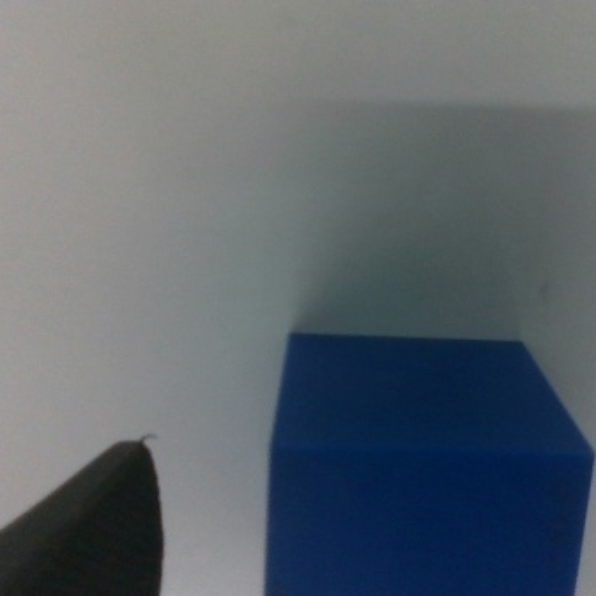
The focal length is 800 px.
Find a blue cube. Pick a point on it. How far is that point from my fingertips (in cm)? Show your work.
Where the fingertips would meet: pixel (400, 502), depth ≈ 11.9 cm
Blue cube: pixel (432, 458), depth ≈ 13.1 cm
Forward = object depth − fingertip depth = 13.1 − 11.9 = 1.2 cm
Right of the fingertips ≈ 0.5 cm
Down from the fingertips ≈ -0.4 cm
Straight-line distance = √(forward² + right² + down²) = √(1.2² + 0.5² + (-0.4)²) = 1.4 cm
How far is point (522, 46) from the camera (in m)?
0.157
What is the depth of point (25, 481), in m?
0.180
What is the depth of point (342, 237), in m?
0.166
